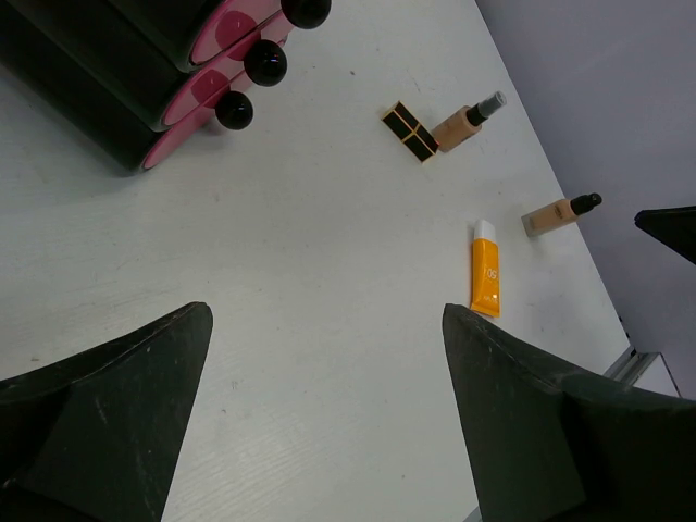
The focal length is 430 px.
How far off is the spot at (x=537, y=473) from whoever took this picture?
7.9 cm
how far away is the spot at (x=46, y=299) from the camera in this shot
26.4 cm
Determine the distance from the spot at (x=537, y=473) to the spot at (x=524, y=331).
50.4 cm
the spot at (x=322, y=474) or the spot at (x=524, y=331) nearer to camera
the spot at (x=322, y=474)
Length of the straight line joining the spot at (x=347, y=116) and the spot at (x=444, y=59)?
25.9 cm
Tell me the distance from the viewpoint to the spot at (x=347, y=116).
47.2 cm
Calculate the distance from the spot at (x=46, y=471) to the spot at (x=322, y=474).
29.6 cm
